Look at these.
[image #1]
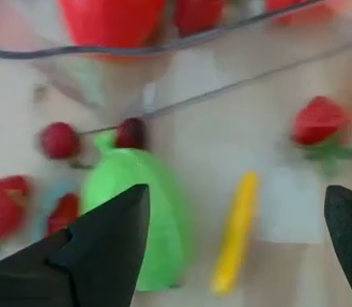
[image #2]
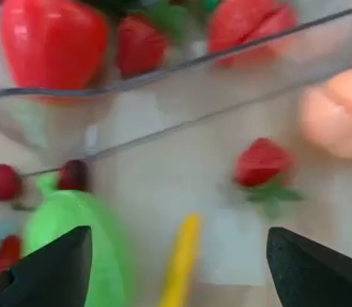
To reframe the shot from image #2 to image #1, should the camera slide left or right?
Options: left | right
left
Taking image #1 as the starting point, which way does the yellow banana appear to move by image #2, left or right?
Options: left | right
left
